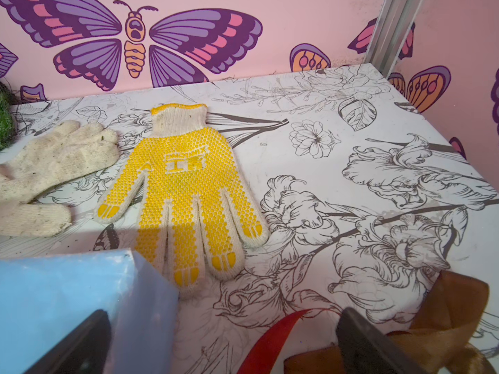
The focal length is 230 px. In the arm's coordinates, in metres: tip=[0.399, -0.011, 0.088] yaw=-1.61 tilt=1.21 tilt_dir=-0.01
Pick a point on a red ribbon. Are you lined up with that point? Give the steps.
Red ribbon: pixel (262, 353)
Going straight down, the gripper lands at: (233, 360)
Error right in the image ~ 0.019 m
Error up in the image ~ 0.002 m
Image right, in the arm's axes = (cos(yaw), sin(yaw)) = (cos(-1.61), sin(-1.61)) = (-0.039, -0.999)
Image up, in the arm's axes = (-sin(yaw), cos(yaw)) = (0.999, -0.039)
Move = error right * image right + error up * image up = 0.019 * (-0.039, -0.999) + 0.002 * (0.999, -0.039) = (0.001, -0.019) m
Goal = tip + move = (0.399, -0.011) + (0.001, -0.019) = (0.400, -0.030) m
Distance to move = sqrt(0.001**2 + (-0.019)**2) = 0.019 m
Lined up (within 0.02 m)? 0.019 < 0.02, so yes
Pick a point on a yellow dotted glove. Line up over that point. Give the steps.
Yellow dotted glove: pixel (186, 195)
Going straight down, the gripper lands at: (233, 360)
Error right in the image ~ -0.043 m
Error up in the image ~ 0.127 m
Image right, in the arm's axes = (cos(yaw), sin(yaw)) = (cos(-1.61), sin(-1.61)) = (-0.039, -0.999)
Image up, in the arm's axes = (-sin(yaw), cos(yaw)) = (0.999, -0.039)
Move = error right * image right + error up * image up = -0.043 * (-0.039, -0.999) + 0.127 * (0.999, -0.039) = (0.129, 0.038) m
Goal = tip + move = (0.399, -0.011) + (0.129, 0.038) = (0.528, 0.027) m
Distance to move = sqrt(0.129**2 + 0.038**2) = 0.134 m
Lined up before the move (within 0.02 m)? 0.134 >= 0.02, so no
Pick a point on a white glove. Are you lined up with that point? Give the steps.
White glove: pixel (14, 188)
Going straight down, the gripper lands at: (233, 360)
Error right in the image ~ -0.236 m
Error up in the image ~ 0.146 m
Image right, in the arm's axes = (cos(yaw), sin(yaw)) = (cos(-1.61), sin(-1.61)) = (-0.039, -0.999)
Image up, in the arm's axes = (-sin(yaw), cos(yaw)) = (0.999, -0.039)
Move = error right * image right + error up * image up = -0.236 * (-0.039, -0.999) + 0.146 * (0.999, -0.039) = (0.155, 0.230) m
Goal = tip + move = (0.399, -0.011) + (0.155, 0.230) = (0.554, 0.219) m
Distance to move = sqrt(0.155**2 + 0.230**2) = 0.277 m
Lined up (within 0.02 m)? 0.277 >= 0.02, so no
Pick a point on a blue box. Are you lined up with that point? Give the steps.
Blue box: pixel (3, 310)
Going straight down, the gripper lands at: (233, 360)
Error right in the image ~ -0.099 m
Error up in the image ~ 0.006 m
Image right, in the arm's axes = (cos(yaw), sin(yaw)) = (cos(-1.61), sin(-1.61)) = (-0.039, -0.999)
Image up, in the arm's axes = (-sin(yaw), cos(yaw)) = (0.999, -0.039)
Move = error right * image right + error up * image up = -0.099 * (-0.039, -0.999) + 0.006 * (0.999, -0.039) = (0.010, 0.099) m
Goal = tip + move = (0.399, -0.011) + (0.010, 0.099) = (0.409, 0.088) m
Distance to move = sqrt(0.010**2 + 0.099**2) = 0.100 m
Lined up (within 0.02 m)? 0.100 >= 0.02, so no
